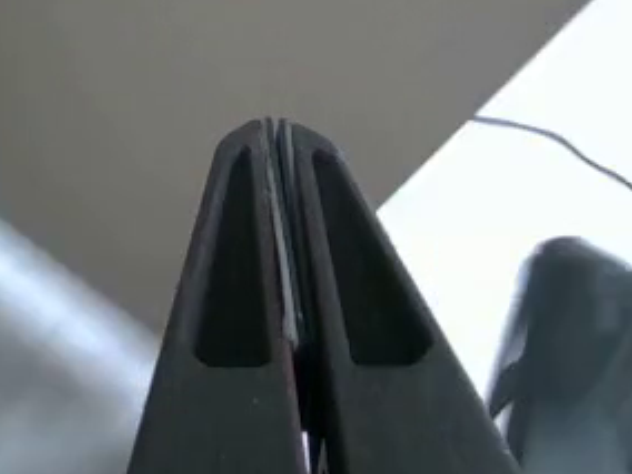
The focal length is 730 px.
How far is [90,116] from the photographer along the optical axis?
549 mm

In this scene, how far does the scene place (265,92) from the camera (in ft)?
1.61

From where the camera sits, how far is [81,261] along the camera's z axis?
0.73m

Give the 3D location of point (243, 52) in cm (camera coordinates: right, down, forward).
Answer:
(-4.8, -12.2, 46.9)

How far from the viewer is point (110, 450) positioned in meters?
0.77

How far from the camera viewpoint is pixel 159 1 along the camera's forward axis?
0.45m

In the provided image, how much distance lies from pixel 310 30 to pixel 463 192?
0.83 meters

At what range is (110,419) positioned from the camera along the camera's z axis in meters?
0.79

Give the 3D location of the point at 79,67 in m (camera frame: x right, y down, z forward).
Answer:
(-0.175, -0.125, 0.509)

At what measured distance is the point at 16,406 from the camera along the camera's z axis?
746 mm

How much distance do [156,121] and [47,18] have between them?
0.11 metres

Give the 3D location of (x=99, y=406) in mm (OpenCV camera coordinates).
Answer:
(-240, 186, 787)

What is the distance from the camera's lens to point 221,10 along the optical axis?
0.45 metres

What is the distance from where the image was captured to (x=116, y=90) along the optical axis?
522 millimetres
